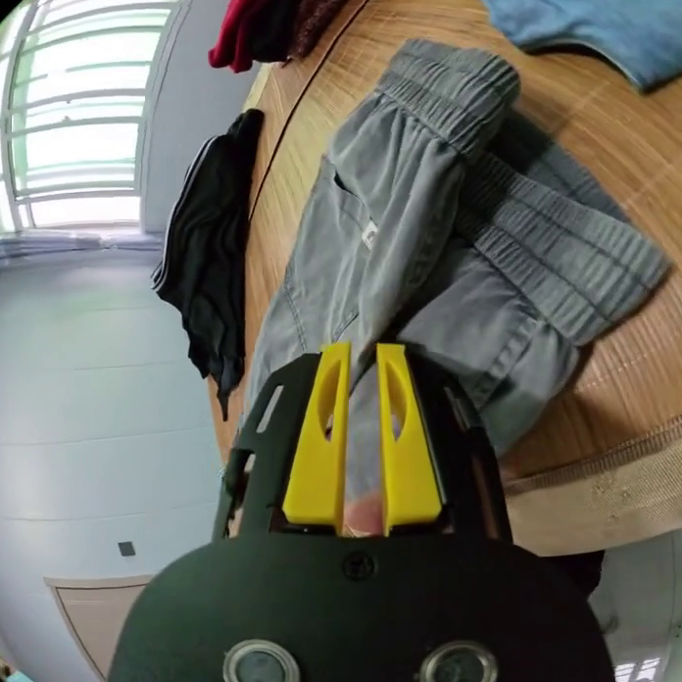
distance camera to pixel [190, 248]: 699 mm
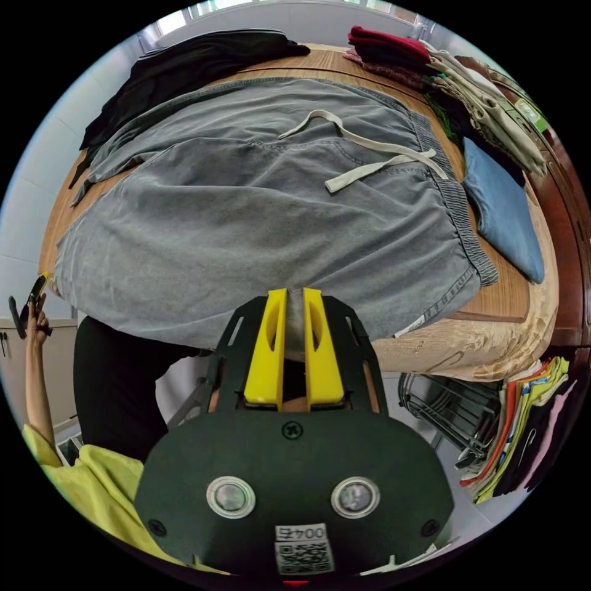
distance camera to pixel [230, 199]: 147 mm
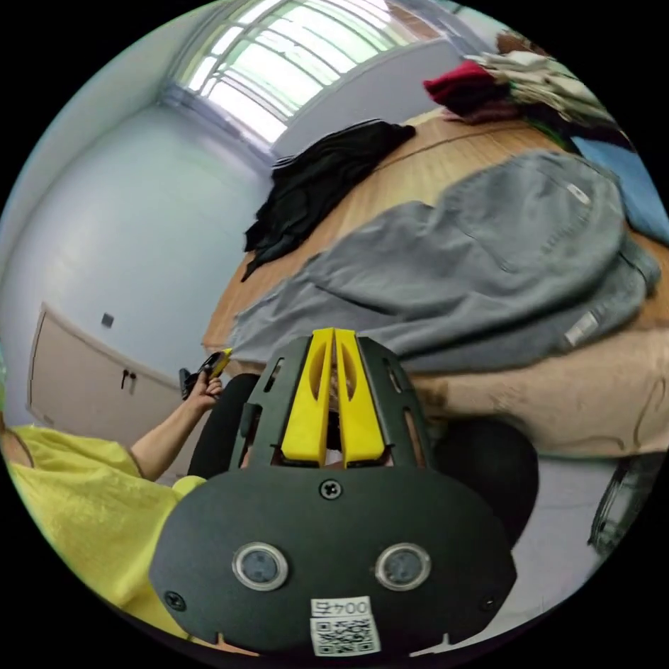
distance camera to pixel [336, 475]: 47 mm
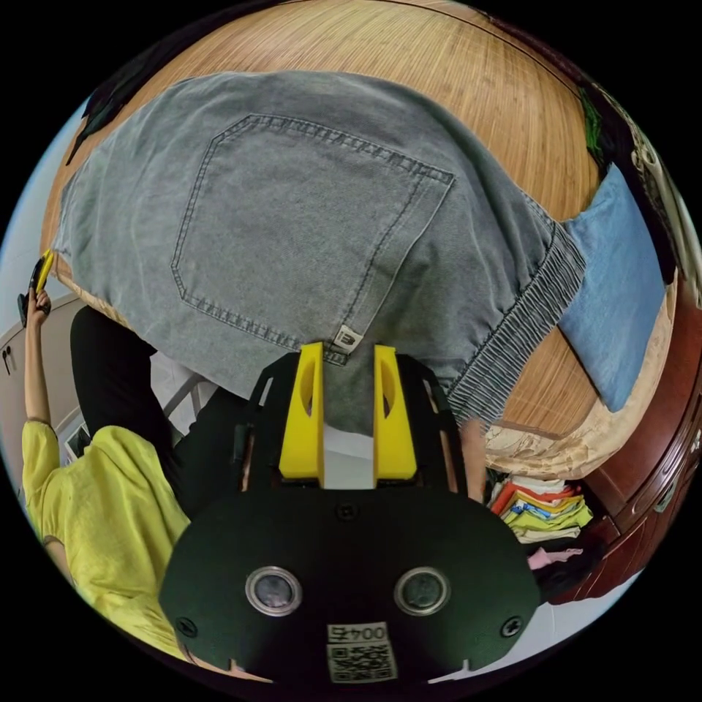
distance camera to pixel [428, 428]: 71 mm
